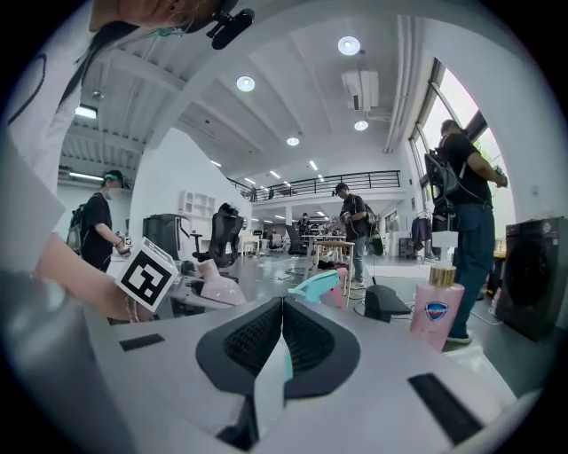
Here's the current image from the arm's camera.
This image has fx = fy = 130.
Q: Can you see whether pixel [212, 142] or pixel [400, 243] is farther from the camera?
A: pixel [212, 142]
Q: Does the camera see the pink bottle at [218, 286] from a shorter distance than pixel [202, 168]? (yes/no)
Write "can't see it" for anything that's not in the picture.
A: Yes.
